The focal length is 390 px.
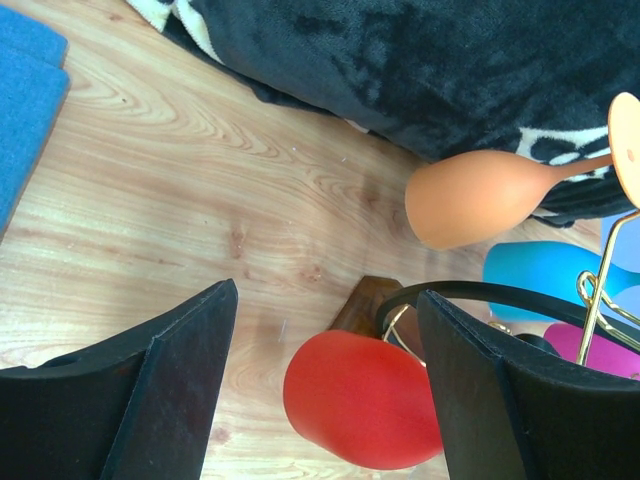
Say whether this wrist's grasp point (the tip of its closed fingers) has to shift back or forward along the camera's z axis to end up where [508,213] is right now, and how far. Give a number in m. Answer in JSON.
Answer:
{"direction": "forward", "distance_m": 0.155}

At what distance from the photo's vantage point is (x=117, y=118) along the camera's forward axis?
0.313 meters

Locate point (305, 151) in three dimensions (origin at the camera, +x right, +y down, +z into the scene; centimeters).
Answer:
(-2.2, -9.7, 41.4)

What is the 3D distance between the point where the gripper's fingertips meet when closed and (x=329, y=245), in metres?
0.272

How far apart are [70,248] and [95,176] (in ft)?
0.191

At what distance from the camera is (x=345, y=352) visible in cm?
24.0

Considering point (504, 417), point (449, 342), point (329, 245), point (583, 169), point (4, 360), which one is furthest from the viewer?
point (329, 245)

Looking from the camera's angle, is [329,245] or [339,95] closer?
[339,95]

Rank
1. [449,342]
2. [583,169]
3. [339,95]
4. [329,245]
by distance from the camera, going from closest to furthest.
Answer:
[449,342] → [583,169] → [339,95] → [329,245]

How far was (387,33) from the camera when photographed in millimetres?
274

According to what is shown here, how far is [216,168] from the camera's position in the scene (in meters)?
0.356

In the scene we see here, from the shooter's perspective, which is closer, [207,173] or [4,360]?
[4,360]

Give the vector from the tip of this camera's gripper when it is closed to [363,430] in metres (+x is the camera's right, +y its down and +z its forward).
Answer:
(0.021, 0.084, 0.063)

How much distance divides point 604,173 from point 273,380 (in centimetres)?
39.9

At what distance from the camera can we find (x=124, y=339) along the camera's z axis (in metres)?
0.088

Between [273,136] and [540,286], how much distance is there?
0.957 ft

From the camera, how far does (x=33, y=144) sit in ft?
0.870

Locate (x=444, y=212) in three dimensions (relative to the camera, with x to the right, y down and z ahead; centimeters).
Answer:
(10.0, -2.6, 33.0)

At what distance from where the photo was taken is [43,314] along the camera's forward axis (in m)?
0.274

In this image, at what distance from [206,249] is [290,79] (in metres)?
0.164

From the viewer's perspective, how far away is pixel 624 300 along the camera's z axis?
0.328 metres

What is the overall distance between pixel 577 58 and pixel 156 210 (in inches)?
13.67

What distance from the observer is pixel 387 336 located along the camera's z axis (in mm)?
408

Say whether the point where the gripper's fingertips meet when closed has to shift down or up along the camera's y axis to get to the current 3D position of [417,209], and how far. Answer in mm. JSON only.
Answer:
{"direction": "up", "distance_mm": 49}

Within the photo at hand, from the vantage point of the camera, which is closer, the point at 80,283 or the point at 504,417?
the point at 504,417

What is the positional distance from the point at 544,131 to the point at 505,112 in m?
0.048

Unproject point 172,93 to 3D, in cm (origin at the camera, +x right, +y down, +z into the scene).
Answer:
(-13.4, -13.1, 33.9)
